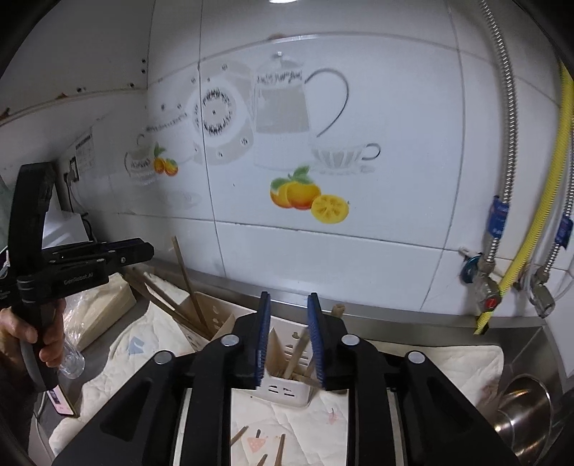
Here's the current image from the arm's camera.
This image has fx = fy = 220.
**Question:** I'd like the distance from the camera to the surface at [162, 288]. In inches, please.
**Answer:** about 15.6 in

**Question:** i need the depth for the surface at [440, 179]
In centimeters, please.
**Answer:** about 19.6 cm

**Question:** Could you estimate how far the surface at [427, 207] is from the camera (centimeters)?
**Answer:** about 21.6 cm

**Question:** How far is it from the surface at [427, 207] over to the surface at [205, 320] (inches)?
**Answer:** about 13.5 in

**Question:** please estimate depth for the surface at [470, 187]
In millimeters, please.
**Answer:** about 183 mm

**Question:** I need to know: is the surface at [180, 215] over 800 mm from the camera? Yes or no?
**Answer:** no

